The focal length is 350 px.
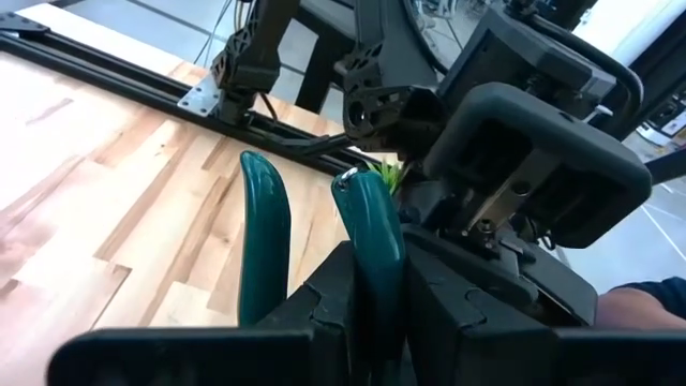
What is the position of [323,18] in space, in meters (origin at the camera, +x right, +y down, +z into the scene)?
(-0.053, -0.413, 0.804)

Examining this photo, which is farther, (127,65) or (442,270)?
(127,65)

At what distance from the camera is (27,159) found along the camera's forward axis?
414mm

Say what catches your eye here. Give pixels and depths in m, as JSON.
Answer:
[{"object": "green-handled pruners", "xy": [370, 241], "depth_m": 0.088}]

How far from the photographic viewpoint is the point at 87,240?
1.232ft

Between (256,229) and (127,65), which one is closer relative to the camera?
(256,229)

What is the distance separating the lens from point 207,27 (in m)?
2.61

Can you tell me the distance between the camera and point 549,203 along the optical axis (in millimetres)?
129

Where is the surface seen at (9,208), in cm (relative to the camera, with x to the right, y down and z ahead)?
(-36.0, 1.3, 36.7)

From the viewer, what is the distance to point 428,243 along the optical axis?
5.30 inches

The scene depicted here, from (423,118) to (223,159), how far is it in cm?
40.6

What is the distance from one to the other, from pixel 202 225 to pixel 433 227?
0.37 metres

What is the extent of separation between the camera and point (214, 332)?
0.04 meters

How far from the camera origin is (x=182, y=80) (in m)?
0.63

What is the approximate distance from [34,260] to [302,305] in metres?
0.41

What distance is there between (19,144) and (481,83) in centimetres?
53.2

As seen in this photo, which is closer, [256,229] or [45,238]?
[256,229]

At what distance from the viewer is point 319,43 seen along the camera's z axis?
2.727ft
